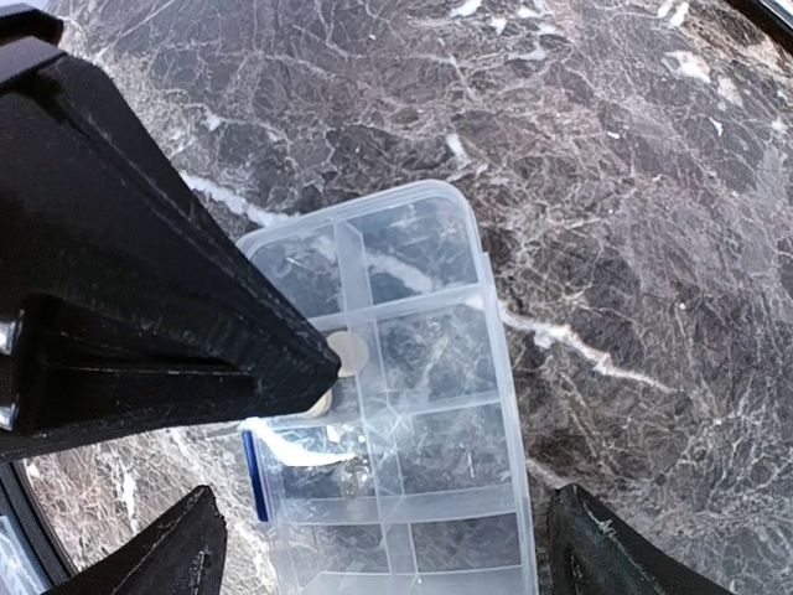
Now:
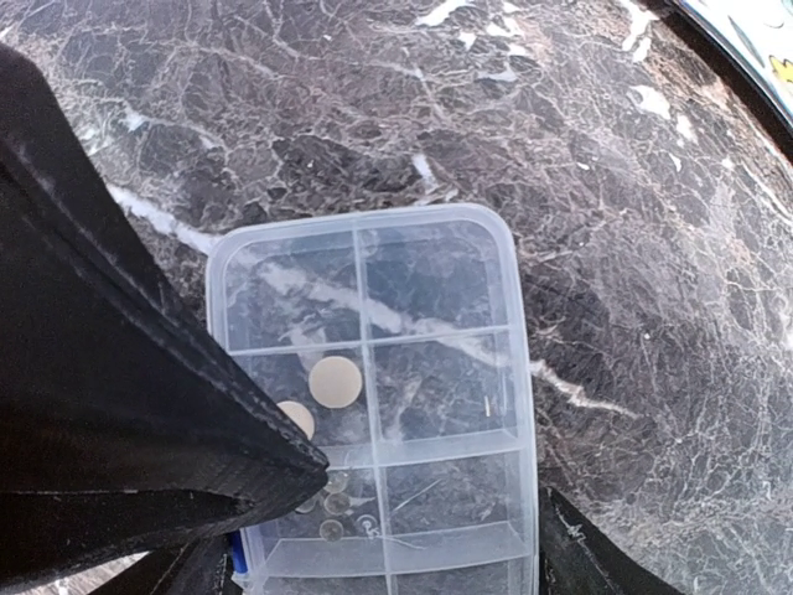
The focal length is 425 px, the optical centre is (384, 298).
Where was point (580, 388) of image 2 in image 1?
[607, 356]
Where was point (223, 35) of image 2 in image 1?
[284, 43]
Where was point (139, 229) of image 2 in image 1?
[217, 212]
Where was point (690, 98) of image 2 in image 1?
[734, 60]
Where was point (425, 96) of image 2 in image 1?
[459, 81]
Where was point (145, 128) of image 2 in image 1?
[222, 127]
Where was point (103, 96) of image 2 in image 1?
[187, 102]
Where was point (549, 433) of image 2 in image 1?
[573, 399]
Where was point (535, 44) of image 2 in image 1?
[566, 21]
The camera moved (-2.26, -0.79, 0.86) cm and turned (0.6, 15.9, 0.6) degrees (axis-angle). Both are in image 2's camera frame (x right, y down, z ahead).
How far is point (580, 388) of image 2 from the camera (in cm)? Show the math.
Same point in image 1: (607, 356)
Lens distortion: too large to triangulate
Estimated depth ~ 10.0 cm
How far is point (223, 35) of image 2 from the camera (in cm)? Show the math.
Same point in image 1: (284, 43)
Lens distortion: too large to triangulate
Estimated depth ~ 11.6 cm
